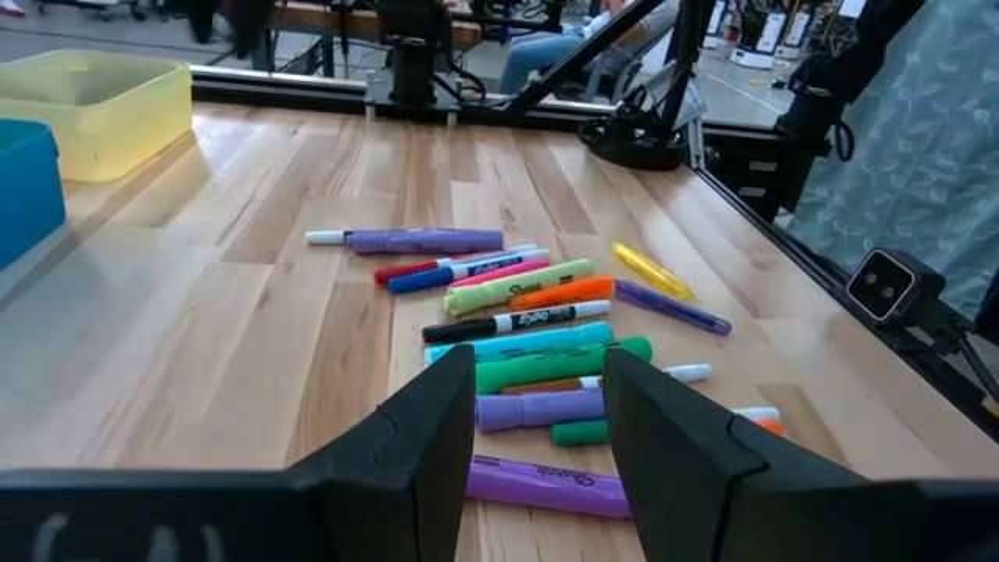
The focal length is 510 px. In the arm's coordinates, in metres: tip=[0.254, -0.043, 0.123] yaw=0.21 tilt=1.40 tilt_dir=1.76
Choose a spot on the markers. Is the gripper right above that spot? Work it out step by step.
Markers: pixel (531, 337)
Spot straight below the gripper: below the image
Offset right in the image ≈ 0.020 m
Offset up in the image ≈ 0.171 m
Image right, in the arm's axes = (cos(yaw), sin(yaw)) = (cos(0.21), sin(0.21)) = (0.978, 0.208)
Image up, in the arm's axes = (-sin(yaw), cos(yaw)) = (-0.208, 0.978)
Move = offset right × image right + offset up × image up = 0.020 × (0.978, 0.208) + 0.171 × (-0.208, 0.978) = (-0.016, 0.171) m
Goal = tip + move = (0.254, -0.043) + (-0.016, 0.171) = (0.238, 0.128) m
Length of the move = √((-0.016)² + 0.171²) = 0.172 m
Lined up (within 0.02 m)? 0.172 ≥ 0.02, so no
